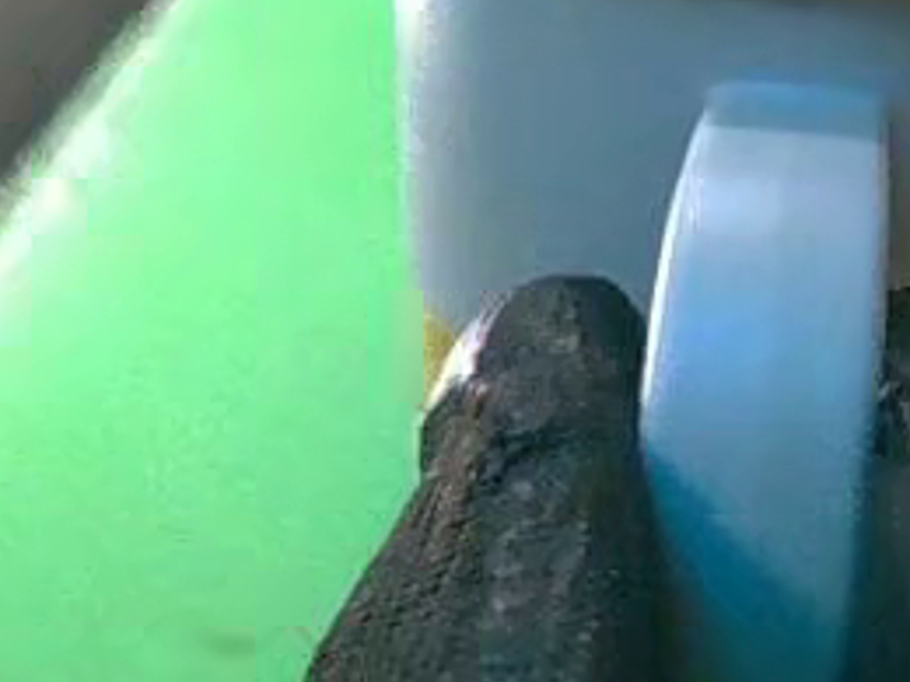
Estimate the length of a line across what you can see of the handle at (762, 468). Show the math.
Real span ≈ 1.1 cm
Edges: (649, 456), (861, 480)
Apparent span = √((861 − 649)² + (480 − 456)²) = 213 px
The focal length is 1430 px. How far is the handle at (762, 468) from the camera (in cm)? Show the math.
Distance from the camera = focal length × real span / apparent span = 1430 × 1.1 / 213 = 7.4 cm
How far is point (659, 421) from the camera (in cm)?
7.4
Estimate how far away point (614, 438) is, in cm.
7.4
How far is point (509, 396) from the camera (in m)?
0.076
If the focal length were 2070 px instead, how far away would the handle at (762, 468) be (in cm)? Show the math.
Distance from the camera = focal length × real span / apparent span = 2070 × 1.1 / 213 = 10.7 cm
